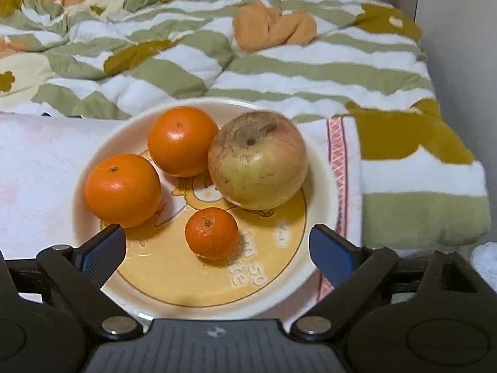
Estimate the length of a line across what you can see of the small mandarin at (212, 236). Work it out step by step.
True size ≈ 3.5 cm
Endpoints: (188, 245), (238, 228)
Size in pixels = √((238 − 188)² + (245 − 228)²) = 53 px
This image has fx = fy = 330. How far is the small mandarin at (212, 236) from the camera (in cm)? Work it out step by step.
Distance from the camera = focal length × true size ÷ size in pixels = 330 × 3.5 ÷ 53 = 21.8 cm
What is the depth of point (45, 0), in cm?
96.7
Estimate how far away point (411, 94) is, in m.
0.573
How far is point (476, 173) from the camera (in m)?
0.345
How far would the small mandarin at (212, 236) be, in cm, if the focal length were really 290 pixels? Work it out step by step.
Distance from the camera = focal length × true size ÷ size in pixels = 290 × 3.5 ÷ 53 = 19.2 cm
